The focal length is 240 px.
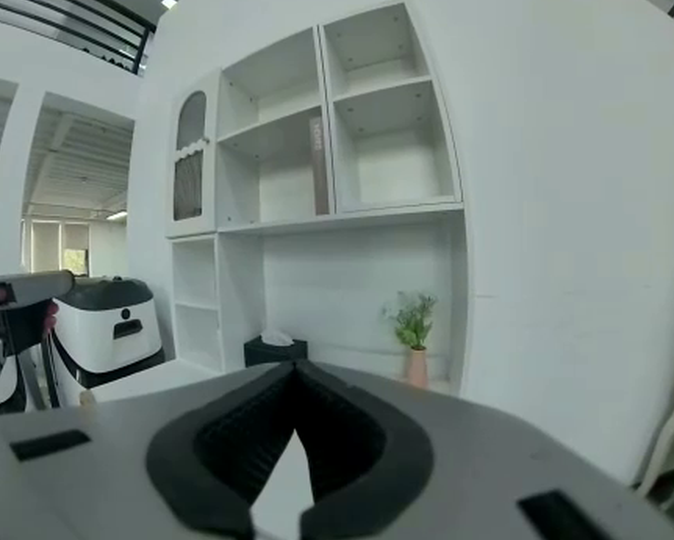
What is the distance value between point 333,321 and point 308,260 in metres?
0.24

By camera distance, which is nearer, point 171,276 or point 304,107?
point 304,107

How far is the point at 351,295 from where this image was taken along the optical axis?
31.85 inches

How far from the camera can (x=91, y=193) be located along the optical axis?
2.80 metres

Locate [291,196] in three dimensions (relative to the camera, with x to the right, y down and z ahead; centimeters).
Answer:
(-16.6, -27.6, 84.3)

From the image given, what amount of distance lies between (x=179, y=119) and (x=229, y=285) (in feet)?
2.34

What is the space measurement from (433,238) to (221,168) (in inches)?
28.45

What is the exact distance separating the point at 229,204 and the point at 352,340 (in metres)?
0.64

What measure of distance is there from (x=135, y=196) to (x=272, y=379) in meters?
1.95

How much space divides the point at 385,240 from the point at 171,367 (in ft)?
2.97

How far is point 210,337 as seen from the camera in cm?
94.0

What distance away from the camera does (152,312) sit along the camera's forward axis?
1025 millimetres

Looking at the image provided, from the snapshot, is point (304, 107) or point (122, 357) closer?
point (304, 107)

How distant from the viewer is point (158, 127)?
1.15 metres

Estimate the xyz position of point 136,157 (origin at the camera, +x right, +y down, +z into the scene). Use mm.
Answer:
(-1492, -845, 1273)

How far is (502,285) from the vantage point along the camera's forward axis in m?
0.66

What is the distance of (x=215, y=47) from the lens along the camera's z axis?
0.93m

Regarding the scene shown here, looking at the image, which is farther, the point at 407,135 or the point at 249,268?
the point at 249,268

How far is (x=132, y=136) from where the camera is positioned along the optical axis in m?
1.66

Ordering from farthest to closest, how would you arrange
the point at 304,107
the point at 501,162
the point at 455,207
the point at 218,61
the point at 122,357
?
the point at 218,61, the point at 122,357, the point at 501,162, the point at 304,107, the point at 455,207

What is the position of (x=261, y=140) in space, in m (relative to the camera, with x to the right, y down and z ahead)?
(-0.241, -0.435, 0.691)

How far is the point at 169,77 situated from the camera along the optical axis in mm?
1095

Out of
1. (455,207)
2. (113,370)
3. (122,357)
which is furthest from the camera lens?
(122,357)
